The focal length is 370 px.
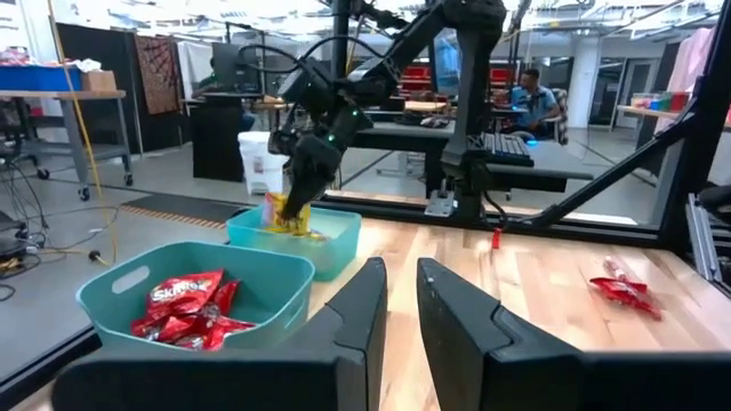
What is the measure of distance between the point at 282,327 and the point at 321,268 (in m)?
0.196

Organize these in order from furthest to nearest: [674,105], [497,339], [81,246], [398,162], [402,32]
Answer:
[398,162]
[81,246]
[674,105]
[402,32]
[497,339]

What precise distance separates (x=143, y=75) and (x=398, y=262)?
225.92 inches

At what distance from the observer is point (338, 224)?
24.55 inches

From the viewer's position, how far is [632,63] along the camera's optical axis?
4116mm

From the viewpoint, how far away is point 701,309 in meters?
0.478

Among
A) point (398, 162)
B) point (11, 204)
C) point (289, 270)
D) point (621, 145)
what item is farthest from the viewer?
point (398, 162)

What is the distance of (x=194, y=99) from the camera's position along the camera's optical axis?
407.9 cm

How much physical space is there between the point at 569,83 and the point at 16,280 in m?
5.309

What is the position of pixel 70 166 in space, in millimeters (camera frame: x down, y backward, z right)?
(-522, -4460, -3637)

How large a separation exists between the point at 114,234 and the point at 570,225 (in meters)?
3.172

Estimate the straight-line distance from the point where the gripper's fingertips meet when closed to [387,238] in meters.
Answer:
0.582

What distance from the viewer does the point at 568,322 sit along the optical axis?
44.6 centimetres

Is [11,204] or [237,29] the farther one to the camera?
[237,29]

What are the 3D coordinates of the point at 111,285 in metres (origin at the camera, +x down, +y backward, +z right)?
(0.080, -0.379, -0.266)

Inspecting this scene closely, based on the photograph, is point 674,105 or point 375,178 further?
point 375,178

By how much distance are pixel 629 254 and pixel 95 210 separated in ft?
12.921

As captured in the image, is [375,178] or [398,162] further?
[398,162]

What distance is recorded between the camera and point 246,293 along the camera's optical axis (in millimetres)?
446

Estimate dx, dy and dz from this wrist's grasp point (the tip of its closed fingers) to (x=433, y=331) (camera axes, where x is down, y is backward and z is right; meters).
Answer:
(0.010, 0.022, 0.005)

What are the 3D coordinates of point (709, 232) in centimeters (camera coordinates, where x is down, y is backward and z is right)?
(3.8, -58.9, 54.9)

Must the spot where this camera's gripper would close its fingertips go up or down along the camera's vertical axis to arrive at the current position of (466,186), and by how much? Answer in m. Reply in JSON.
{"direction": "up", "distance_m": 0.062}

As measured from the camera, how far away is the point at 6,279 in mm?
2178

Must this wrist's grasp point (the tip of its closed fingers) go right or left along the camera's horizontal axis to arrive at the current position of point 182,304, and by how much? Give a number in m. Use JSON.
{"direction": "left", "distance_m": 0.209}

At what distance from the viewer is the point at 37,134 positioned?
4032mm

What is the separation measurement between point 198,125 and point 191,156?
58.52 inches

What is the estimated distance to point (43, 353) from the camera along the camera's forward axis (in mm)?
355
